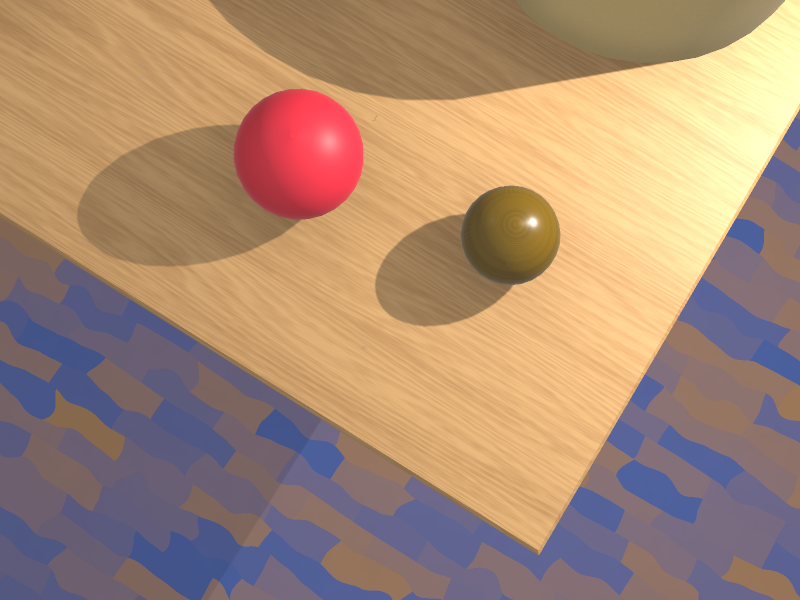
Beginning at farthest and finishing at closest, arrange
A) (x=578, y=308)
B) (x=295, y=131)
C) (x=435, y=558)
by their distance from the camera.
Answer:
(x=435, y=558), (x=578, y=308), (x=295, y=131)

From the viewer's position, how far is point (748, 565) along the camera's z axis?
1.33 meters

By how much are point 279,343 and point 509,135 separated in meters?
0.17

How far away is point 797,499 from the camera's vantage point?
1.35 metres

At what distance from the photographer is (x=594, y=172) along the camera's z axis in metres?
0.59

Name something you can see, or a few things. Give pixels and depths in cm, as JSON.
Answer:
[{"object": "ball", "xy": [298, 154], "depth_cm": 52.4}]

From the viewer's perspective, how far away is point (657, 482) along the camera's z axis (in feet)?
4.43

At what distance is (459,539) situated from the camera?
1335mm

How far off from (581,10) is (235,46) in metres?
0.19

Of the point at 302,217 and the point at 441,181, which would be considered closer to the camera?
the point at 302,217

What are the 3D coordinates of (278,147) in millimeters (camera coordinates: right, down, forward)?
(-59, -74, 525)

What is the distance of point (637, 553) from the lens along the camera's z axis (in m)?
1.34

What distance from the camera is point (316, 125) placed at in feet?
1.73

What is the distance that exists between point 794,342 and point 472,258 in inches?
37.51

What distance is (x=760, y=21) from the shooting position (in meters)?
0.59

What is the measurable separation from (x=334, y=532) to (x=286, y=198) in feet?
2.85

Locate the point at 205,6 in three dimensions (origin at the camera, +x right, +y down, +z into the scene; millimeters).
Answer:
(-108, -164, 604)

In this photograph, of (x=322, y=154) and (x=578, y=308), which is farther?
(x=578, y=308)
